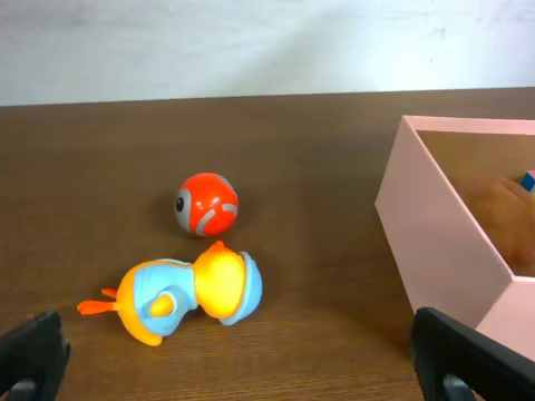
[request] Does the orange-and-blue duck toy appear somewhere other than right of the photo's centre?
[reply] Yes.
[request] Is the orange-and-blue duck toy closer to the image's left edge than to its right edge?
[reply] Yes.
